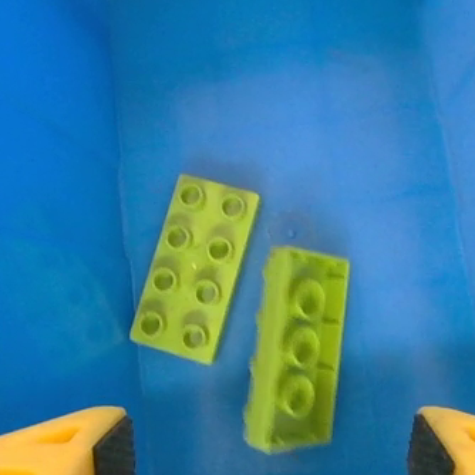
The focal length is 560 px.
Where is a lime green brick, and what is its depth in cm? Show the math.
Position in the image: (303, 305)
Edges: (285, 450), (308, 252)
Apparent size = √((308 − 285)² + (450 − 252)²) = 199 px
Physical size ≈ 6.3 cm
Depth = focal length × physical size ÷ apparent size = 560 × 6.3 ÷ 199 = 17.7 cm
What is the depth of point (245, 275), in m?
0.21
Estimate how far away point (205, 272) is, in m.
0.20
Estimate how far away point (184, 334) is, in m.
0.20
